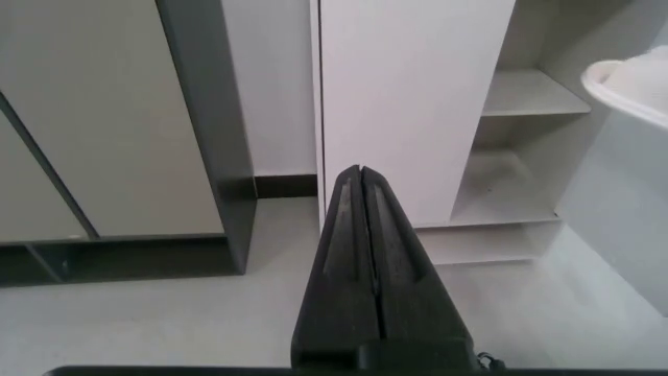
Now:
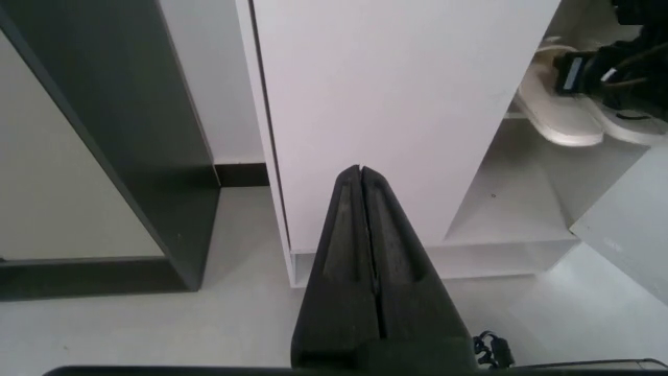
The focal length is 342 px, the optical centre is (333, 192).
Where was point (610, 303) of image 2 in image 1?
[599, 281]
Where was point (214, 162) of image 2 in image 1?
[254, 174]
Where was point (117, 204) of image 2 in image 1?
[200, 181]
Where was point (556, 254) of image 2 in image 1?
[547, 237]
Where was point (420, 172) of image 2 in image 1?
[427, 152]
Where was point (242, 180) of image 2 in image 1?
[276, 191]
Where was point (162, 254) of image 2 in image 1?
[222, 233]
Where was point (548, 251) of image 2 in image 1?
[540, 236]
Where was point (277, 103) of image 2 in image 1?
[328, 95]
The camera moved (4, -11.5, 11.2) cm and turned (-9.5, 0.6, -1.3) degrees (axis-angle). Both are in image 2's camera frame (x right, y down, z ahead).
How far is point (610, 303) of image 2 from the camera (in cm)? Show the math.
Same point in image 1: (599, 281)
Lens distortion: small
Without the rotation = (599, 281) rotated by (9.5, -0.6, 1.3) degrees = (584, 228)
Disparity in y = 228 - 303 = -75 px
Pixels from centre = 228 - 192 = 36 px
Depth = (focal length * move down - pixels from centre * move ahead) / disparity = (342 * (-11.5) - 36 * 11.2) / (-75) = (-3933 - 403.2) / (-75) = -4336.2 / (-75) = 57.8 cm
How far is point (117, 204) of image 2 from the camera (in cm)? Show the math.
Same point in image 1: (200, 181)
Lens distortion: small
Without the rotation = (200, 181) rotated by (9.5, -0.6, 1.3) degrees = (194, 120)
Disparity in y = 120 - 204 = -84 px
Pixels from centre = 120 - 192 = -72 px
Depth = (focal length * move down - pixels from centre * move ahead) / disparity = (342 * (-11.5) - (-72) * 11.2) / (-84) = (-3933 - (-806.4)) / (-84) = -3126.6 / (-84) = 37.2 cm
